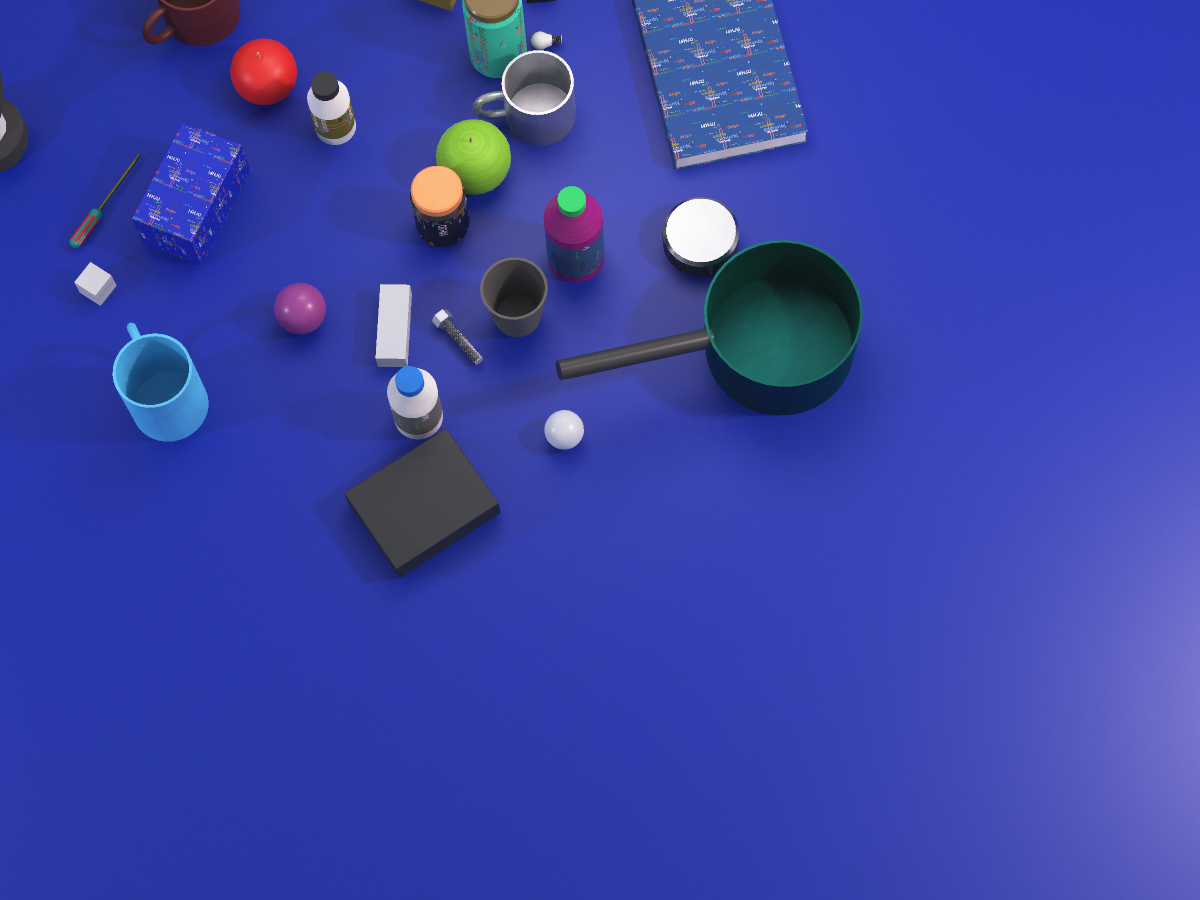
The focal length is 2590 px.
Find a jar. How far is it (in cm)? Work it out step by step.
Location: (439, 206)
Endpoints: (413, 211), (466, 200)
Span in pixels = √((466 − 413)² + (211 − 200)²) = 54 px
Real span ≈ 5.9 cm
Depth = focal length × real span ÷ span in pixels = 2590 × 5.9 ÷ 54 = 283.0 cm
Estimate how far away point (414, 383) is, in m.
2.736
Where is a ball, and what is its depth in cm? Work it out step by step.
Location: (300, 308)
Endpoints: (274, 308), (325, 308)
Span in pixels = 325 − 274 = 51 px
Real span ≈ 5.6 cm
Depth = focal length × real span ÷ span in pixels = 2590 × 5.6 ÷ 51 = 284.4 cm
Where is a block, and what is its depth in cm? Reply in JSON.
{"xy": [95, 283], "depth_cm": 287.4}
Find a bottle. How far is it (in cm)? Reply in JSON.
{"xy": [331, 109], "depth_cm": 288.2}
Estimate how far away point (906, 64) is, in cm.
297.5
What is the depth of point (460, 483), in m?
2.780
